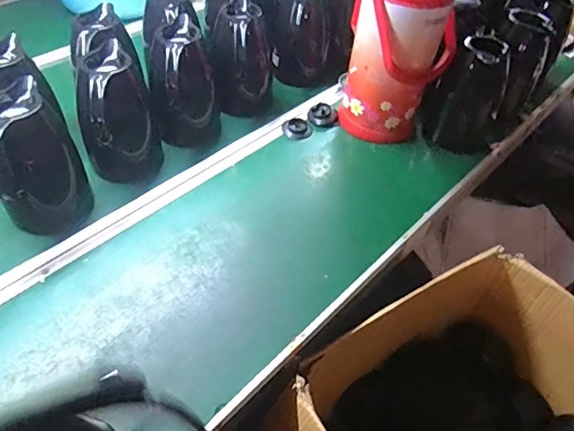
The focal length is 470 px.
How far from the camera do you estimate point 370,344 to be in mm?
848

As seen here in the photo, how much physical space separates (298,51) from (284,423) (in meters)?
0.745

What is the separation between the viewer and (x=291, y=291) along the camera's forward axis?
2.240 feet

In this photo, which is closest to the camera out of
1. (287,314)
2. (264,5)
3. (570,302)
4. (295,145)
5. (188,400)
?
(188,400)

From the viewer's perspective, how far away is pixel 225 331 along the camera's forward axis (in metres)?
0.639

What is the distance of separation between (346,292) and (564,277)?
72.1cm

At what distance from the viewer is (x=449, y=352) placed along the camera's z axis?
87.0 cm

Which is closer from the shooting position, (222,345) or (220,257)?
(222,345)

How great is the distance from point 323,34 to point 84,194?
603 mm

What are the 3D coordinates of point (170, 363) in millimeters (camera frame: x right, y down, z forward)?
(-150, 190, 607)

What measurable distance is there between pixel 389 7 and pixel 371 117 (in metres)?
0.202

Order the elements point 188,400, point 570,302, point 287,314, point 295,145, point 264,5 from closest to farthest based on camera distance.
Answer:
point 188,400, point 287,314, point 570,302, point 295,145, point 264,5

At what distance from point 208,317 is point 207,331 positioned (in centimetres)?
2.2

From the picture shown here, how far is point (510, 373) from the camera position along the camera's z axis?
85.8 centimetres

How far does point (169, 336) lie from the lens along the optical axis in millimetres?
629

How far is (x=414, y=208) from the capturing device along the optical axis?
2.633ft

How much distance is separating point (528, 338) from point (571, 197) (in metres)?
0.775

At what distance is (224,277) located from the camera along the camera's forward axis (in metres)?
0.694

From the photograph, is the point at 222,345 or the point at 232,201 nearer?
the point at 222,345

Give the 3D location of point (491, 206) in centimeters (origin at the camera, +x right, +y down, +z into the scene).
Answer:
(54.9, -2.4, 126.8)

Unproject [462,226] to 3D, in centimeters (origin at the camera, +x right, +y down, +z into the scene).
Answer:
(47.6, 3.1, 128.1)

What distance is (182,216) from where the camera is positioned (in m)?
0.763
